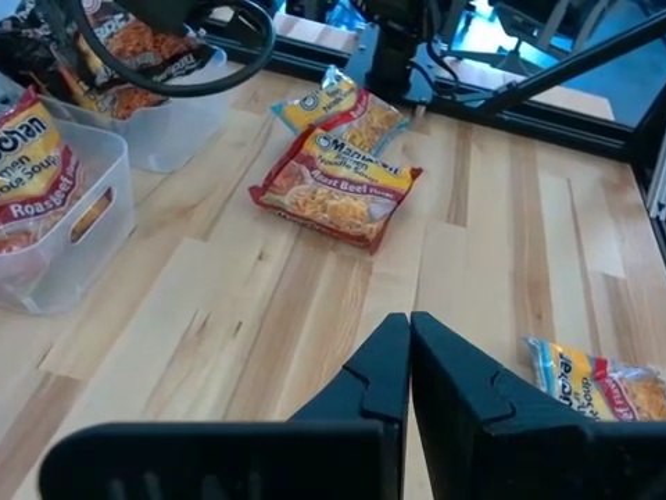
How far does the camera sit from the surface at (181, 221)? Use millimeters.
440 millimeters.
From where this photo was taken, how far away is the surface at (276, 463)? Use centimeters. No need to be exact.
4 centimeters.
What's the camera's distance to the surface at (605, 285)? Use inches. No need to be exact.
18 inches.
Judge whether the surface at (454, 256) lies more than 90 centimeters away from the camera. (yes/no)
No.
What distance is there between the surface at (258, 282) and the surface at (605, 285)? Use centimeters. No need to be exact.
35 centimeters.
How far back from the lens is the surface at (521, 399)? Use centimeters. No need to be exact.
6 centimeters.
